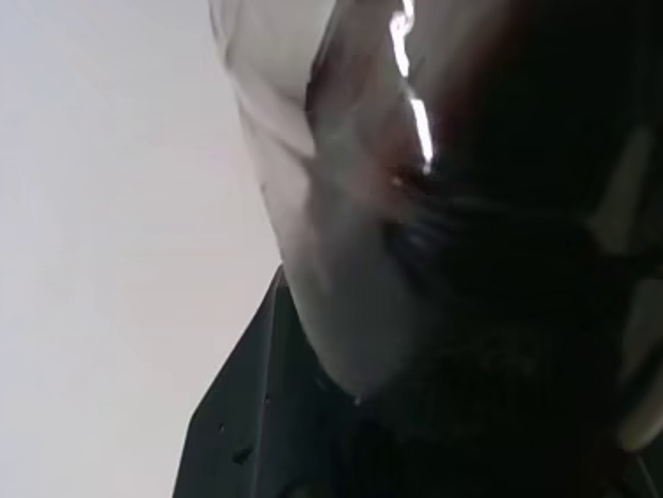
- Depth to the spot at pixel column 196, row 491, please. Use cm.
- ~6.1 centimeters
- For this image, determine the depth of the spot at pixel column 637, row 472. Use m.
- ~0.067 meters
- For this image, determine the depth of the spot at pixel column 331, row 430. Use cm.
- ~6.5 centimeters
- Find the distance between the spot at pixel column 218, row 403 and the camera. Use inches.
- ~2.7 inches
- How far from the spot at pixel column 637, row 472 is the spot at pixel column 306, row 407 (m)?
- ~0.032 meters
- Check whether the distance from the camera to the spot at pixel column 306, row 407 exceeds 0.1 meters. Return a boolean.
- false
